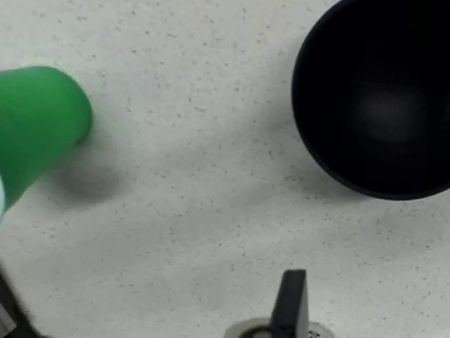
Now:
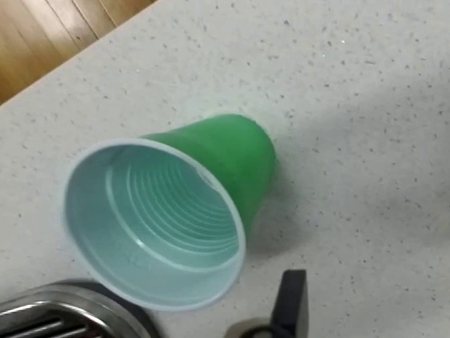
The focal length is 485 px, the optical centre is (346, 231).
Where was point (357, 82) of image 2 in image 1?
[161, 52]
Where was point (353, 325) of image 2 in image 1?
[175, 272]
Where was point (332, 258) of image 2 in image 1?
[151, 210]
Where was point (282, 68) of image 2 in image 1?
[91, 30]
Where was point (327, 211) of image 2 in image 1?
[143, 167]
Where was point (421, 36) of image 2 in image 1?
[215, 18]
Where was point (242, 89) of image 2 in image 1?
[55, 44]
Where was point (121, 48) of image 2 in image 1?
out of view
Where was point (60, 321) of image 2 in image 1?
out of view
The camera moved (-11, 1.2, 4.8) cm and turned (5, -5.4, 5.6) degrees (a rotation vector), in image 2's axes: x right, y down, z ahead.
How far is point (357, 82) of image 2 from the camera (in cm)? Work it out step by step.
Match in image 1: (161, 52)
Lens distortion: small
Without the rotation = (161, 52) rotated by (-5, 5.4, -5.6) degrees = (202, 119)
Parallax in x = 202 − 357 = -155 px
Pixels from centre = 202 − 346 = -144 px
Depth = (focal length × move right − pixels from centre × move ahead) ÷ parallax = (485 × (-11) − (-144) × 4.8) ÷ (-155) = (-5335 − (-691.2)) ÷ (-155) = -4643.8 ÷ (-155) = 30.0 cm
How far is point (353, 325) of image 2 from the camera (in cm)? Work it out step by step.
Match in image 1: (175, 272)
Lens distortion: small
Without the rotation = (175, 272) rotated by (-5, 5.4, -5.6) degrees = (230, 327)
Parallax in x = 230 − 353 = -123 px
Pixels from centre = 230 − 346 = -116 px
Depth = (focal length × move right − pixels from centre × move ahead) ÷ parallax = (485 × (-11) − (-116) × 4.8) ÷ (-123) = (-5335 − (-556.8)) ÷ (-123) = -4778.2 ÷ (-123) = 38.8 cm
